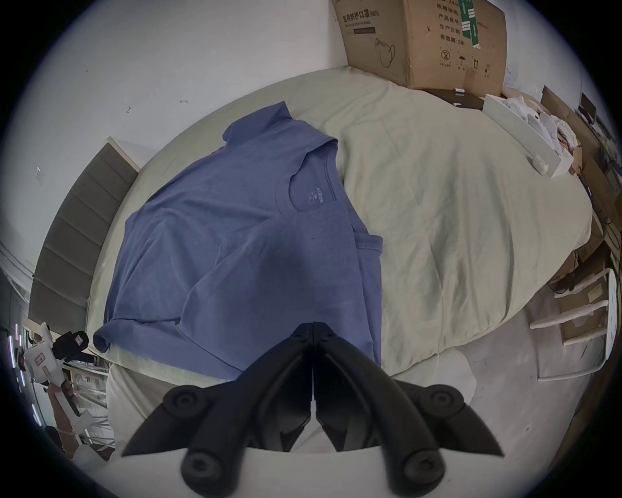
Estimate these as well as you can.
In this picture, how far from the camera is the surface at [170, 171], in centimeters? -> Roughly 47.6 centimeters
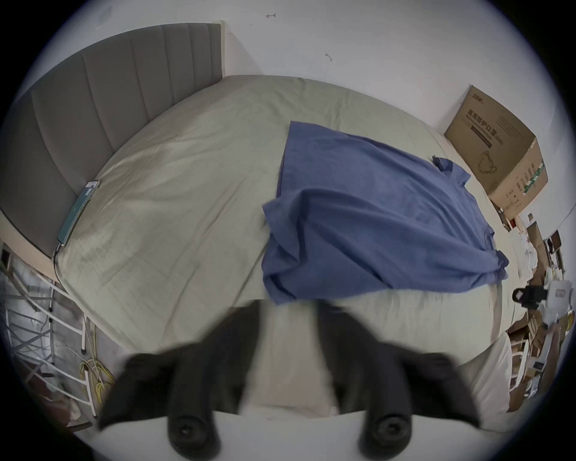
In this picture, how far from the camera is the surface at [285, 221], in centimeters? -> Roughly 18.5 centimeters
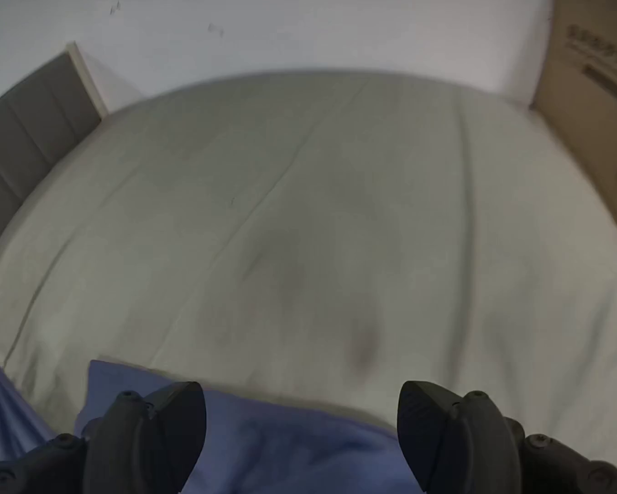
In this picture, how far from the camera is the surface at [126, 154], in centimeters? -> Roughly 41.9 centimeters
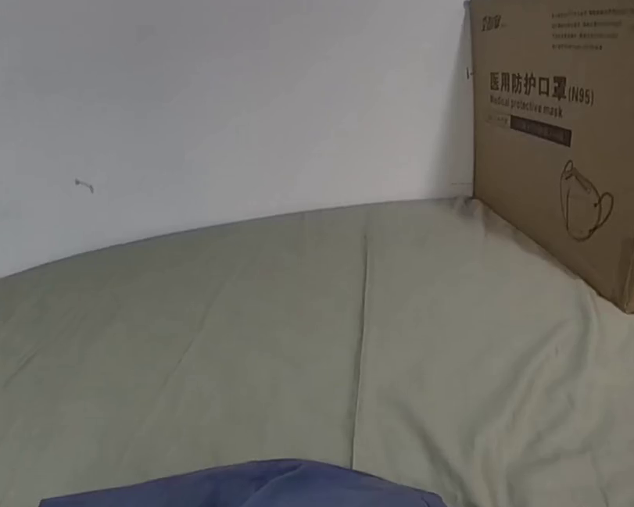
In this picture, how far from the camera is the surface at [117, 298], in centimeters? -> Roughly 71.1 centimeters
